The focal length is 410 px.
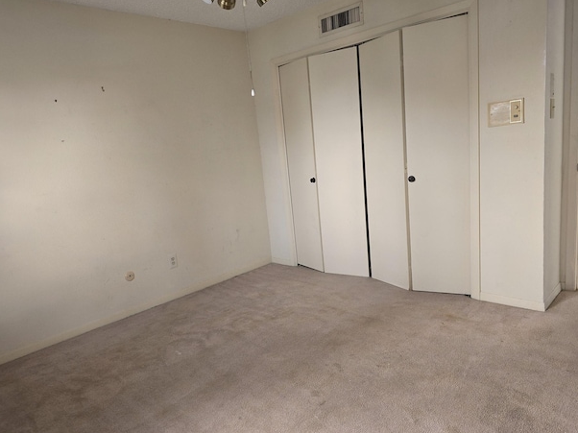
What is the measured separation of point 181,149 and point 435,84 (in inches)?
85.1

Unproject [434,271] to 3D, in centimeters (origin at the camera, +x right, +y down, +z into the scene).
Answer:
(114, 43, 327)

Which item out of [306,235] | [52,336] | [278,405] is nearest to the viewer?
[278,405]

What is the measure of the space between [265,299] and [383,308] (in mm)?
997

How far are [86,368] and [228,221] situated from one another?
1881 millimetres

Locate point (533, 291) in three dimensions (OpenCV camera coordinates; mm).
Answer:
(1657, 508, 2839)

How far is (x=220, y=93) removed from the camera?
401cm

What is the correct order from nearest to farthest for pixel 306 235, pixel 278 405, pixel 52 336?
pixel 278 405
pixel 52 336
pixel 306 235

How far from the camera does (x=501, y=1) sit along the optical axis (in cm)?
264

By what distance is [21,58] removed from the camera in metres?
2.80

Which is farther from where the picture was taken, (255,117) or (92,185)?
(255,117)

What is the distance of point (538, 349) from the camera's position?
2371mm

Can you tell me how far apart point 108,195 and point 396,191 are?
2295 millimetres

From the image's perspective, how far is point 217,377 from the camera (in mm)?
2383

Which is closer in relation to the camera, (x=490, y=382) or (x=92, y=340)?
(x=490, y=382)

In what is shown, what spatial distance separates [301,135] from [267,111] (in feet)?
1.66

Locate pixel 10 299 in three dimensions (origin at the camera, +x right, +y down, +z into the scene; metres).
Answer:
(-1.91, 0.57, 2.81)

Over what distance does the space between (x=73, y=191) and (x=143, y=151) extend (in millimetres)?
655

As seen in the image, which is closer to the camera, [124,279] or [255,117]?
[124,279]

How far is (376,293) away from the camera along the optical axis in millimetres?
3413

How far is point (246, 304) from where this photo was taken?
3.44m

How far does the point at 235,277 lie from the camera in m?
4.16

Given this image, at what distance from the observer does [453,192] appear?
120 inches
